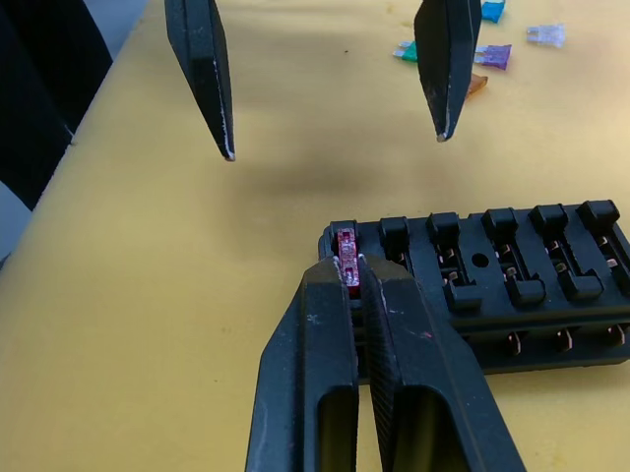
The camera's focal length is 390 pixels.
Q1. Nearer to camera: pixel (590, 442), or pixel (505, 167)?
A1. Closer: pixel (590, 442)

Q2. how far past pixel (183, 348) is pixel (195, 247), depth-wise
A2. 22 millimetres behind.

Q3. Tell me how far into the scene pixel (259, 262) sits, measured from the camera.
A3. 140 millimetres, roughly.

Q4. Which is nearest the camera out of pixel (251, 187) and pixel (183, 340)?
A4. That would be pixel (183, 340).

Q5. Quick check: how far is pixel (505, 167) from pixel (183, 340)?
A5. Somewhere around 144 millimetres.

Q6. Please compute the straight-line distance between pixel (183, 348) and pixel (259, 262).
A6. The distance is about 39 millimetres.

Q7. how far away is pixel (195, 247) from pixel (251, 187)
A7. Looks like 34 millimetres.

